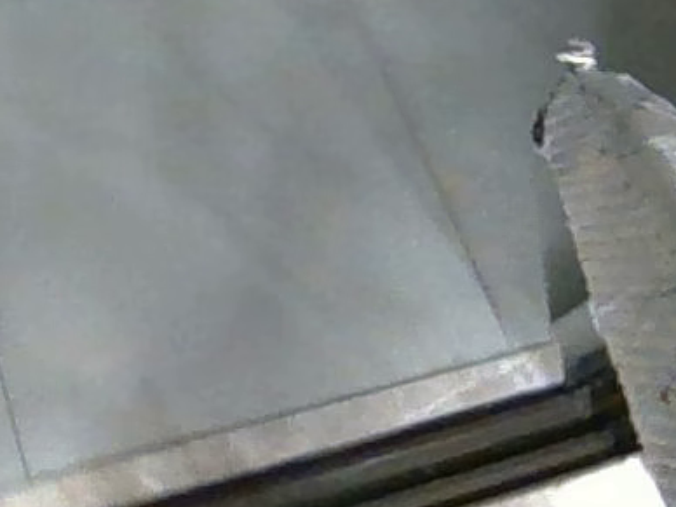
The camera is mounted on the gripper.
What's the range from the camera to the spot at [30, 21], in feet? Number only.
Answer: 4.4
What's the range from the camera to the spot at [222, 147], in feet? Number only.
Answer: 4.5
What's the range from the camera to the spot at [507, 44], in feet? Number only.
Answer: 5.1
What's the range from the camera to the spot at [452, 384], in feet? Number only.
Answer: 4.5
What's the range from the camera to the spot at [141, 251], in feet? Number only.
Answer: 4.2
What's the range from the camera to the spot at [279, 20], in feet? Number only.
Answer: 4.8
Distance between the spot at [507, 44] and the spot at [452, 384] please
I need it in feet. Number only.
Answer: 1.6
